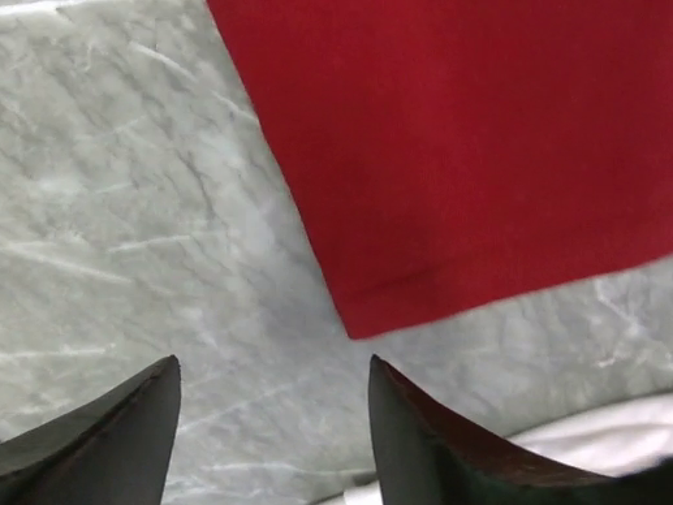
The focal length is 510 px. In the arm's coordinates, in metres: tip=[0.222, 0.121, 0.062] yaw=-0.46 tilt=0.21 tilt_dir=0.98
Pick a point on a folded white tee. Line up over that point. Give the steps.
Folded white tee: pixel (631, 434)
Where the gripper would land: (273, 267)
Offset right in the picture ≈ 0.168 m
Offset up in the picture ≈ -0.090 m
Picture right, in the arm's axes = (cos(yaw), sin(yaw)) = (cos(-0.46), sin(-0.46)) = (0.896, -0.444)
Picture up, in the arm's axes = (-sin(yaw), cos(yaw)) = (0.444, 0.896)
Move = offset right × picture right + offset up × picture up = 0.168 × (0.896, -0.444) + (-0.090) × (0.444, 0.896) = (0.111, -0.155) m
Target = tip + move = (0.222, 0.121) + (0.111, -0.155) = (0.333, -0.034) m
Length of the move = √(0.111² + (-0.155)²) = 0.191 m
Already lined up (within 0.02 m)? 0.191 ≥ 0.02, so no
